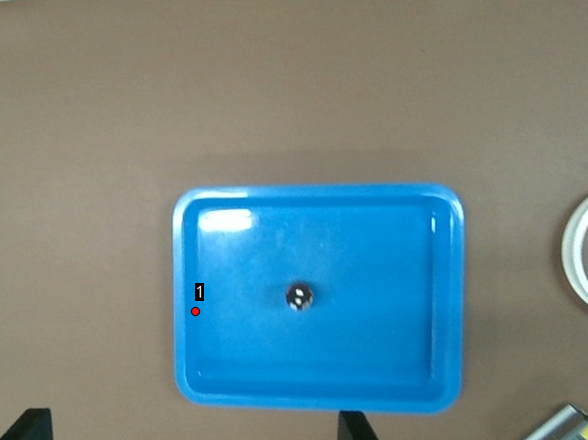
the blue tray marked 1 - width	33.7 centimetres
